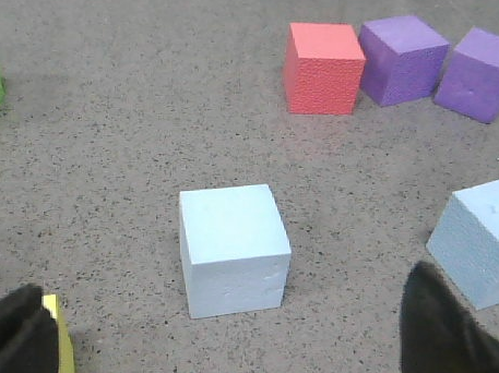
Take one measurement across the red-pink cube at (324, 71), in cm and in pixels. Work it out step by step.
Real size ≈ 8.2 cm
Endpoints: (323, 114), (326, 24)
Apparent size = √((326 − 323)² + (114 − 24)²) = 90 px
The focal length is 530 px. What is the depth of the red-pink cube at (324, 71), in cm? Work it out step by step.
Distance = focal length × real size / apparent size = 530 × 8.2 / 90 = 48.3 cm
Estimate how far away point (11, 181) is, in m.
0.42
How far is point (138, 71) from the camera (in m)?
0.54
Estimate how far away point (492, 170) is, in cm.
46.9
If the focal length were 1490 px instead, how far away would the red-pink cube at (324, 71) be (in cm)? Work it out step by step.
Distance = focal length × real size / apparent size = 1490 × 8.2 / 90 = 135.8 cm
